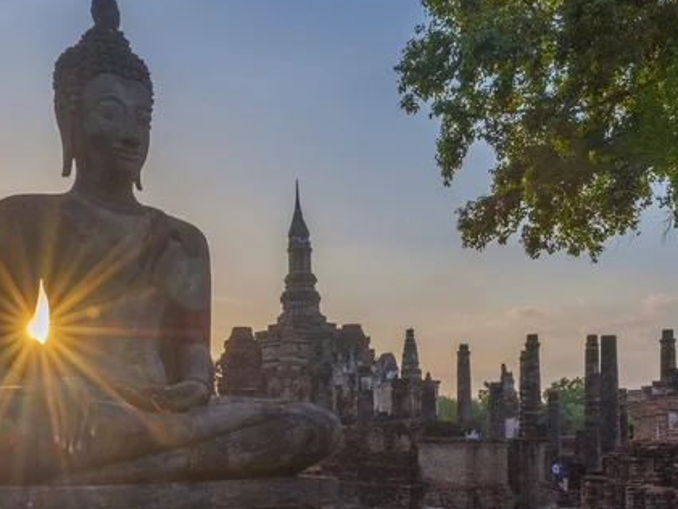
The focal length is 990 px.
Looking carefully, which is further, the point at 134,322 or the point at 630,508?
the point at 630,508

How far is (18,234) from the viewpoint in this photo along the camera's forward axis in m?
4.56

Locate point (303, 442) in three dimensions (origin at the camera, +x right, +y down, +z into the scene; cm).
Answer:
(-15, 81, 428)

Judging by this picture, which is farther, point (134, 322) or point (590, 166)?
point (590, 166)

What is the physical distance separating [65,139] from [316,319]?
45.0 meters

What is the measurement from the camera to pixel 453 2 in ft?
43.7

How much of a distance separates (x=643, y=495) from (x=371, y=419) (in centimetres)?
2397

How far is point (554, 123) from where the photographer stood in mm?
12874

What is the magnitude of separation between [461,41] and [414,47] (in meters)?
1.07

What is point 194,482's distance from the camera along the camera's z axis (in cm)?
407

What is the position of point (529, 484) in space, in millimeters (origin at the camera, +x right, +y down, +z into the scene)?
(4492, 5436, 23932)

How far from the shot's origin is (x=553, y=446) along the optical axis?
33.8 metres

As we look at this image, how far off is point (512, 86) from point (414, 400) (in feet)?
86.5

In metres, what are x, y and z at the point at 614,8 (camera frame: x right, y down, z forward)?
(3.01, -2.69, 10.99)

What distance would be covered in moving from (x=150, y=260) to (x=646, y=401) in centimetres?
1016

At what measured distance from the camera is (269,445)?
423 cm

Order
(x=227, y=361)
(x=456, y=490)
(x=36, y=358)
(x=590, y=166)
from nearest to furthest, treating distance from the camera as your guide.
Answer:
(x=36, y=358)
(x=590, y=166)
(x=456, y=490)
(x=227, y=361)

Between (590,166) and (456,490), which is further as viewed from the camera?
(456,490)

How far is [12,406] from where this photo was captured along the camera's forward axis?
3679 mm

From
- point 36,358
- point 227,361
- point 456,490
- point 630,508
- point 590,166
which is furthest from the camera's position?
point 227,361

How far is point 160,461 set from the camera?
4013mm

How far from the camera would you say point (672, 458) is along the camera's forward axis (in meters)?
10.8

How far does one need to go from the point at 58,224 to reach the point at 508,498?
18752 millimetres
